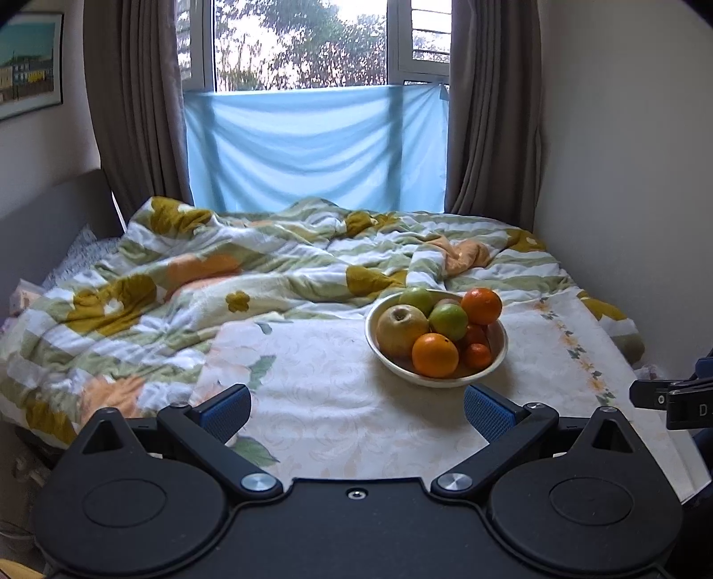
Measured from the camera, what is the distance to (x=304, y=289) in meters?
0.884

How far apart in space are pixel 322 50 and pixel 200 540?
5.644 ft

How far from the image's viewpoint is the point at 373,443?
0.340 metres

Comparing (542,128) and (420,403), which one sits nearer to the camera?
(420,403)

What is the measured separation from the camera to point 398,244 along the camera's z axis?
1.141 meters

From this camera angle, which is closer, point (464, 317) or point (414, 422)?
point (414, 422)

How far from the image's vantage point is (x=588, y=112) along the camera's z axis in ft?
2.759

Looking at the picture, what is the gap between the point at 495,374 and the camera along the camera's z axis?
41.6cm

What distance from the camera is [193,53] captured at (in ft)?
3.624

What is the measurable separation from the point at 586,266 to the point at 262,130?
1546mm

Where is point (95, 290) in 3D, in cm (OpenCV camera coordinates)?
(-81.9, -6.6, 80.1)

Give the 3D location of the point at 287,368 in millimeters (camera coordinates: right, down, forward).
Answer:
(-93, 76, 433)

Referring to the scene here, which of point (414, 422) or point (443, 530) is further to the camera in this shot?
point (414, 422)

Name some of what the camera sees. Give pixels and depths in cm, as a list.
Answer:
- yellowish apple (401, 328): 40.9 cm
- rumpled flowered quilt (186, 285): 89.0 cm
- big orange (434, 354): 37.1 cm
- white bowl (498, 359): 39.2 cm
- green apple (448, 321): 40.7 cm

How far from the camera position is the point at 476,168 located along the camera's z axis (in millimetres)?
1365

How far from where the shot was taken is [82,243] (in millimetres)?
1026

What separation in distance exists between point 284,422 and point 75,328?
78.2cm

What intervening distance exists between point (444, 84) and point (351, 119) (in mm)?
493
